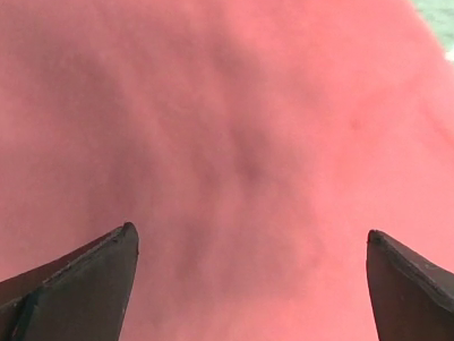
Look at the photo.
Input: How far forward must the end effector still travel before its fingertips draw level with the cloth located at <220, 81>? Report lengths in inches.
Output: 3.3
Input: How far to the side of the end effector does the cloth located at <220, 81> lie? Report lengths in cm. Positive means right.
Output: -1.7
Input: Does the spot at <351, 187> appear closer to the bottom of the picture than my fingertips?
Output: no
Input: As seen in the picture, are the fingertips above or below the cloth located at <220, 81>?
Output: below
